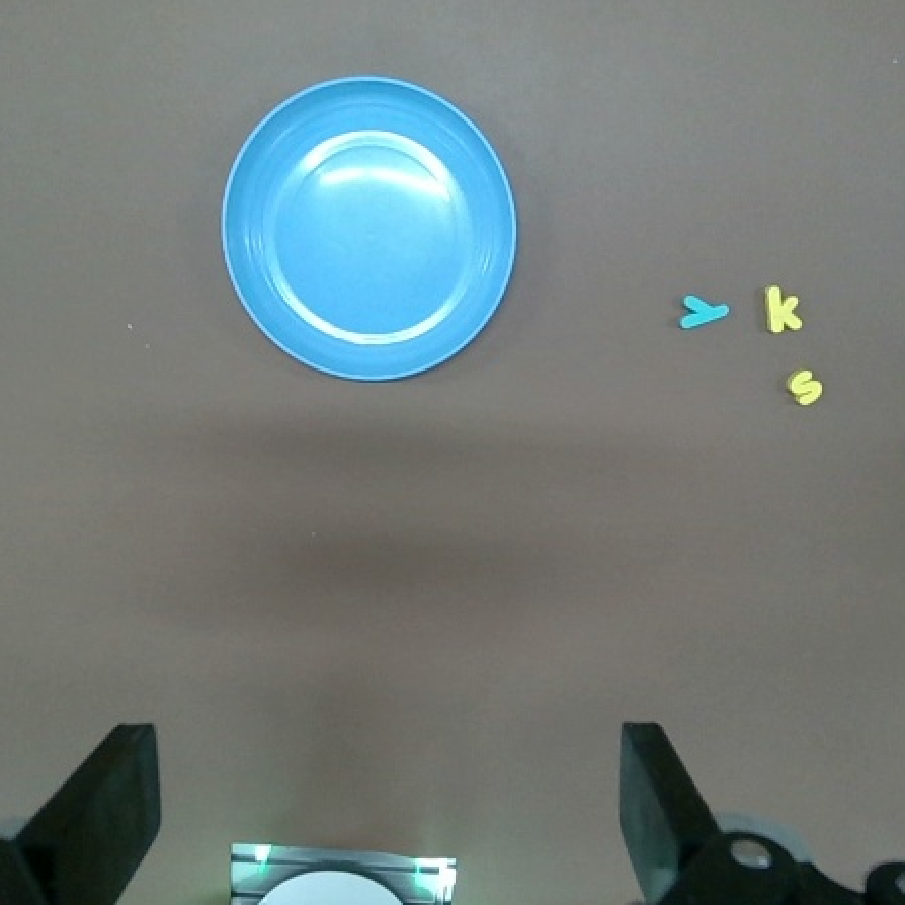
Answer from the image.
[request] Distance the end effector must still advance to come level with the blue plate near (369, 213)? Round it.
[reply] Still 39 cm.
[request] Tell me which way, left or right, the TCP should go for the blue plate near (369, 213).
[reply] Easy: left.
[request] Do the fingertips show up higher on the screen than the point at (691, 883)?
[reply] Yes.
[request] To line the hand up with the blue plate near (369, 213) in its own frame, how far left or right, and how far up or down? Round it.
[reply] Move the gripper 4 cm left and 19 cm up.
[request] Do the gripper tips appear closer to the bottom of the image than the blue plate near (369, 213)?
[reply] Yes.
